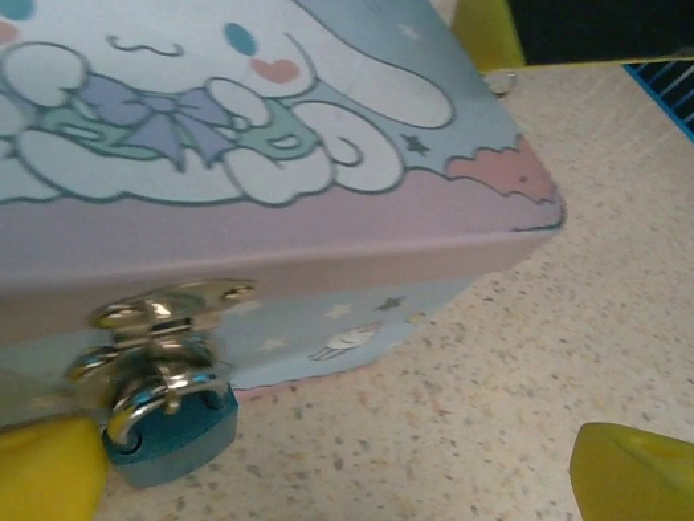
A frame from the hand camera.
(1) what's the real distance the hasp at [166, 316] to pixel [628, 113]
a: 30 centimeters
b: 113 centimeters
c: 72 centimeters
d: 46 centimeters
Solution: d
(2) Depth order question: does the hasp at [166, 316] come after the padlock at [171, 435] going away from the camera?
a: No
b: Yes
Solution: a
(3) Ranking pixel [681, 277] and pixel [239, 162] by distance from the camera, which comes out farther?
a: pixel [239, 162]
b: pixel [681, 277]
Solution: b
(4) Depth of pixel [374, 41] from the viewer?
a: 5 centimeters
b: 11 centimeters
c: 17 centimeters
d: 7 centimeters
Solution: b
